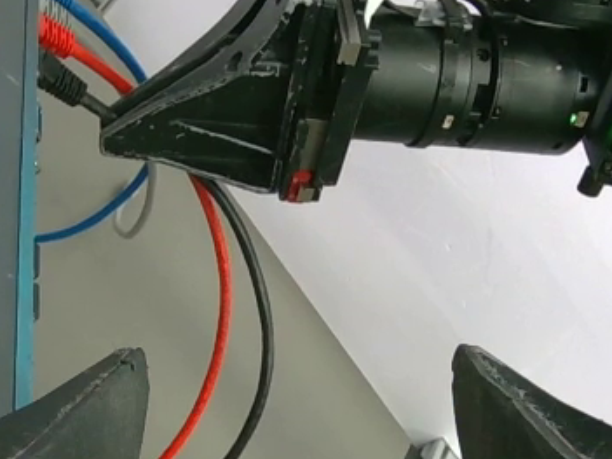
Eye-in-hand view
(1) Is the point at (122, 226) at less than 50 centimetres from the camera? Answer yes or no.
Solution: No.
(2) Which of these is closer to the viewer: the point at (285, 339) or the point at (278, 81)? Reply in plain English.
Solution: The point at (285, 339) and the point at (278, 81) differ in depth, and the closer of them is the point at (278, 81).
(3) Along the viewing direction, how far away is the point at (426, 445)? Roughly is fine. Reply in plain English.
Solution: The range from the camera to the point at (426, 445) is 90 centimetres.
(4) What's the depth of the point at (58, 124) in this frame? Roughly is fine. Reply in plain English.
Solution: Looking through the camera, the point at (58, 124) is about 68 centimetres away.
(5) Could you work out the distance between the point at (278, 81) and the point at (58, 124)? Roughly is fine. Reply in plain English.
Solution: The segment joining the point at (278, 81) and the point at (58, 124) has a length of 47 centimetres.
(6) Guess how far the point at (489, 25) is from the lens. Roughly is fine. Reply in plain English.
Solution: The point at (489, 25) sits 28 centimetres from the camera.
(7) What's the range from the camera to the point at (156, 411)? Roughly is fine. Reply in plain English.
Solution: The depth of the point at (156, 411) is 58 centimetres.
